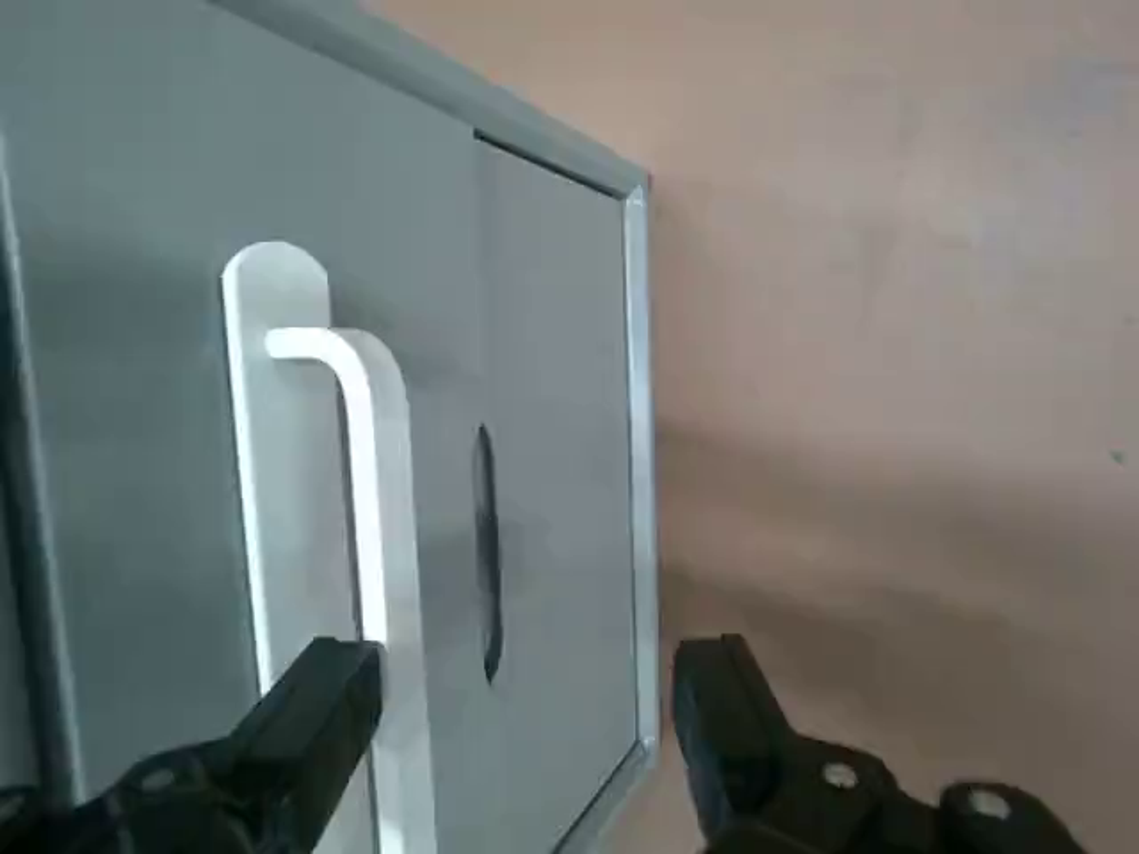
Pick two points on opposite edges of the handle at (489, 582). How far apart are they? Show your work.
Actual span ≈ 9.8 cm
Edges: (481, 426), (495, 674)
Span in the image = √((495 − 481)² + (674 − 426)²) = 248 px
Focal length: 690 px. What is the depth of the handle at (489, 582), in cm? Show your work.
Depth = focal length × actual span / span in the image = 690 × 9.8 / 248 = 27.3 cm
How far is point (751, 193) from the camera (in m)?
0.36
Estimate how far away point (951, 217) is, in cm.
31.6
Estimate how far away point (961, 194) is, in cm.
31.4
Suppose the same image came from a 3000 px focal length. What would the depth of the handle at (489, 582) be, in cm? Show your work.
Depth = focal length × actual span / span in the image = 3000 × 9.8 / 248 = 118.5 cm
